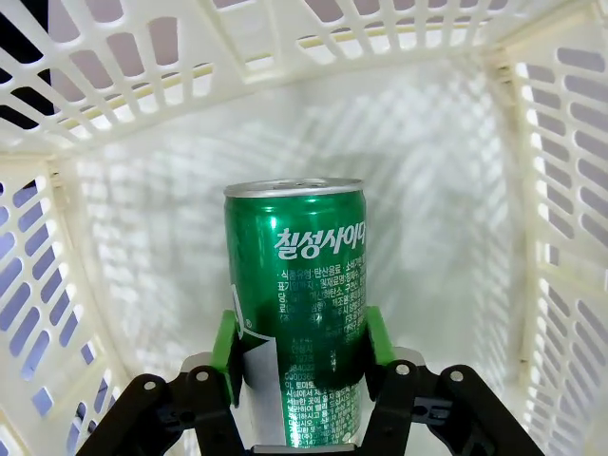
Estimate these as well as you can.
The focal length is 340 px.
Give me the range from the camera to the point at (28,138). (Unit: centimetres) 10.1 centimetres
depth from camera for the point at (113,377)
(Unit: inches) 6.2 inches
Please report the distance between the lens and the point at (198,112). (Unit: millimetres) 145 millimetres
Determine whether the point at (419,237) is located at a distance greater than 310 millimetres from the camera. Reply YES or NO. NO
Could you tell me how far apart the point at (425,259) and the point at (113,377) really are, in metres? 0.176 metres
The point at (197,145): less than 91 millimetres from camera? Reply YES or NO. NO
